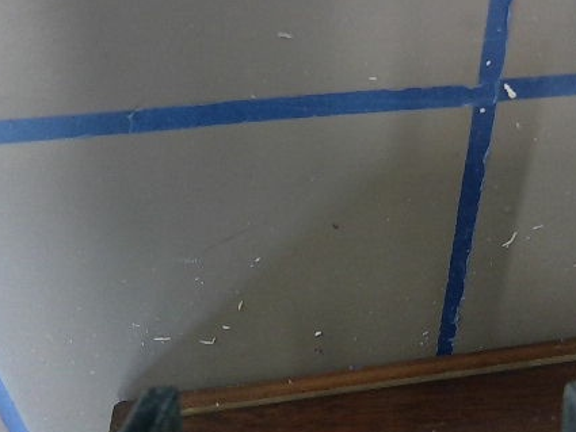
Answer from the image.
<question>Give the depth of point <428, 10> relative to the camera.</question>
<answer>About 23.3 cm.</answer>
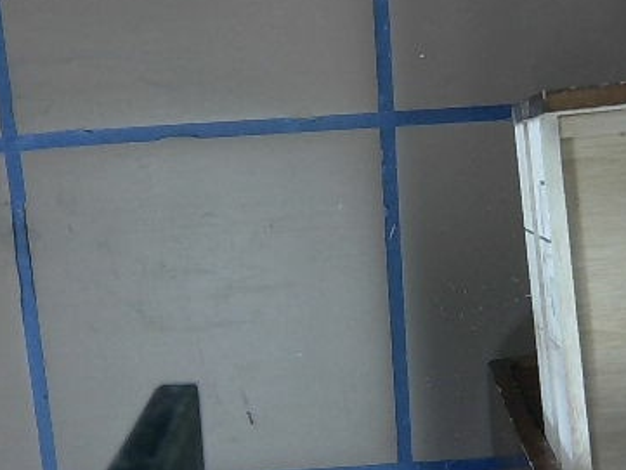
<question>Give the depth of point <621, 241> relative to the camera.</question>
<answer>About 40.1 cm.</answer>
